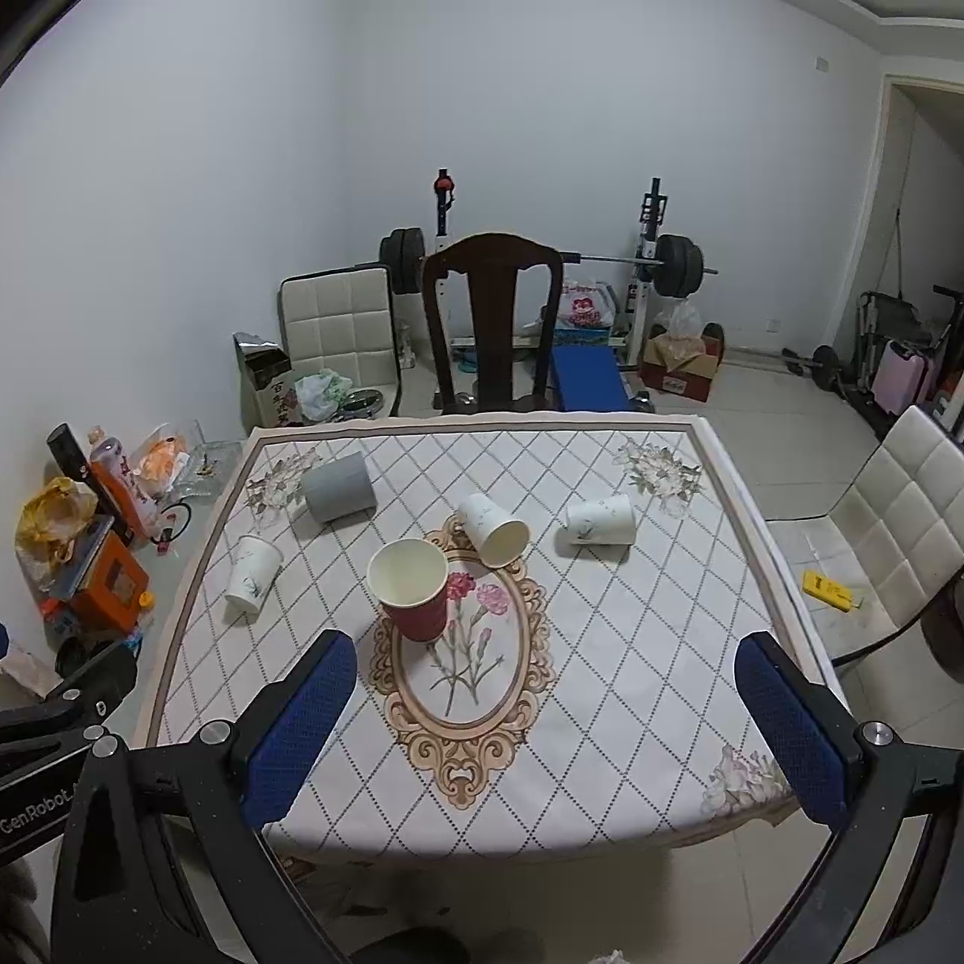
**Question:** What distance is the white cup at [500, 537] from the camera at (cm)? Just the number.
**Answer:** 56.4

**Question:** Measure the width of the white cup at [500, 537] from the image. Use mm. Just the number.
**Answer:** 64

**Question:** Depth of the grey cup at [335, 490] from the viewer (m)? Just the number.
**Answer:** 0.591

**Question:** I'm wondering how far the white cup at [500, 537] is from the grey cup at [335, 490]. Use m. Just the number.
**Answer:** 0.246

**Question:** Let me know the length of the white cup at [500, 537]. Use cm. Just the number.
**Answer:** 10.1

